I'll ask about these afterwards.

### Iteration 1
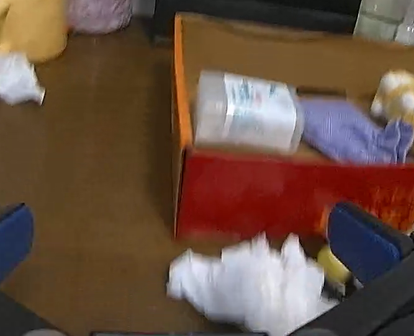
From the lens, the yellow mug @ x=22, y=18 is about 17 inches away.

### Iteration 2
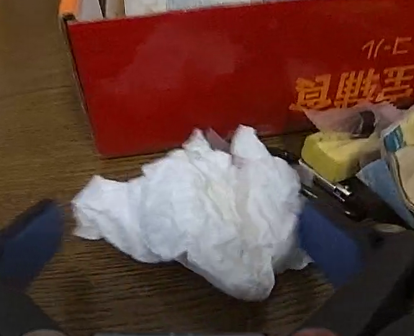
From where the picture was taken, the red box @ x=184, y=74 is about 7 inches away.
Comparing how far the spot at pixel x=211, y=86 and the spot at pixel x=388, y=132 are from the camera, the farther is the spot at pixel x=211, y=86.
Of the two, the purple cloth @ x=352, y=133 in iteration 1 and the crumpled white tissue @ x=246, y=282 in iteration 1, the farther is the purple cloth.
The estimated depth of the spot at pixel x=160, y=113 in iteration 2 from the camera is 8 inches.
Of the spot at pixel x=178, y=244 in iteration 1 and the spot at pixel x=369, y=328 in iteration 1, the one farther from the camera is the spot at pixel x=178, y=244 in iteration 1.
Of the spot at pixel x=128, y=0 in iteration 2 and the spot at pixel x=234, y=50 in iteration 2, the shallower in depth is the spot at pixel x=234, y=50 in iteration 2.
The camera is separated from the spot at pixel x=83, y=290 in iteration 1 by 10 inches.
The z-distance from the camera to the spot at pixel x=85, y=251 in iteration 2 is 7 inches.
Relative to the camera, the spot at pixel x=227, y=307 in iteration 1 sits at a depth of 9 inches.
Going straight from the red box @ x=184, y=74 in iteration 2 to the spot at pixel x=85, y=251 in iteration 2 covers 3 inches.
